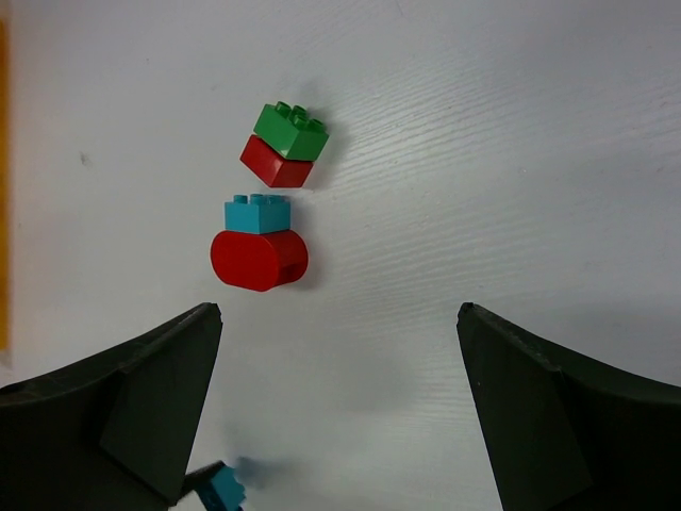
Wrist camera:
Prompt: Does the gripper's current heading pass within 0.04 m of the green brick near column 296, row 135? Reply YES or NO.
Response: YES

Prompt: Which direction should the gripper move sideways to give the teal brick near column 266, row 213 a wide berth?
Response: right

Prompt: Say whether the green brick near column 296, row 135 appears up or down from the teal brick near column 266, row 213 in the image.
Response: up

